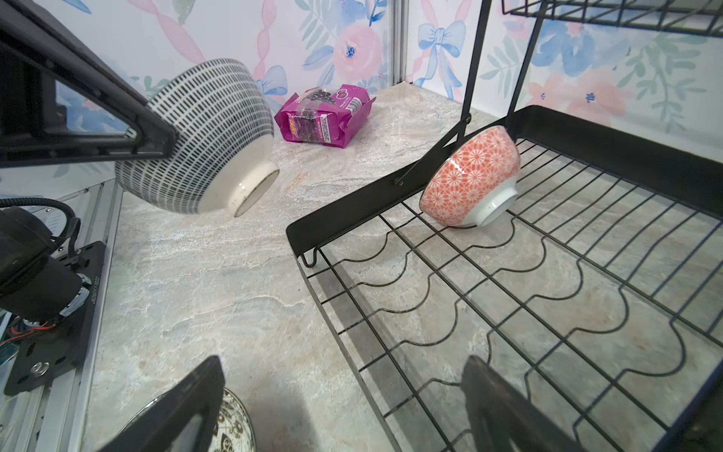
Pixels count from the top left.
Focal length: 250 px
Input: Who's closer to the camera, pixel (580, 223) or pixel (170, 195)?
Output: Pixel (170, 195)
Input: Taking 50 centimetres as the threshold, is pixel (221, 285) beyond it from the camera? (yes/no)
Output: No
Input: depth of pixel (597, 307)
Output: 24.4 centimetres
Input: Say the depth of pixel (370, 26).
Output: 63.4 centimetres
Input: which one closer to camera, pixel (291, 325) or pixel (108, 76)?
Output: Pixel (108, 76)
